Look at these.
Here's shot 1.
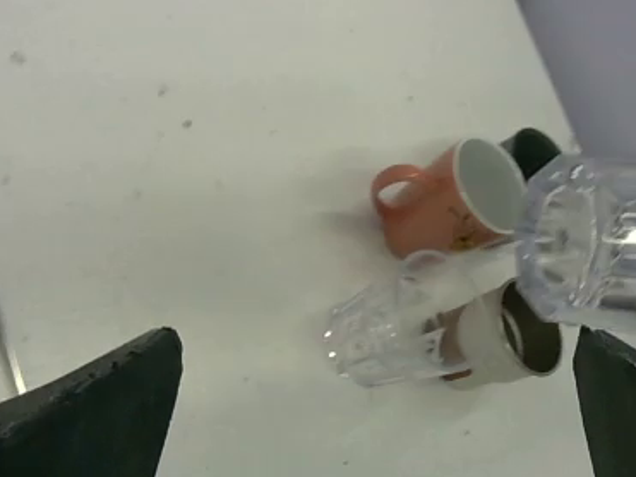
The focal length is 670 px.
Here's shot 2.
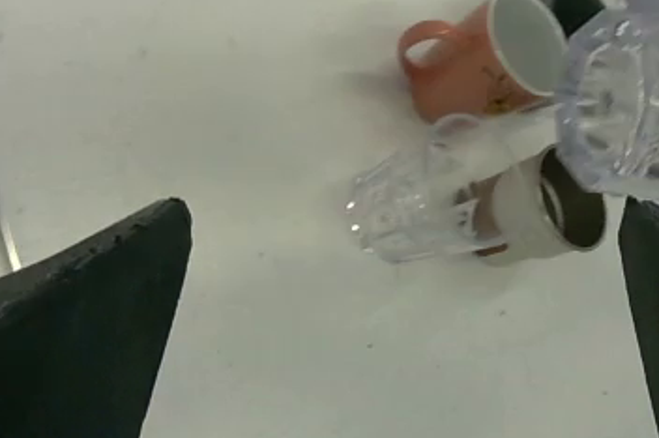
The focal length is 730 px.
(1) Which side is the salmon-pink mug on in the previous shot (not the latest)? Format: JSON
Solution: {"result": "right"}
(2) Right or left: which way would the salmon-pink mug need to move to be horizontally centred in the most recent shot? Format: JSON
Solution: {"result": "left"}
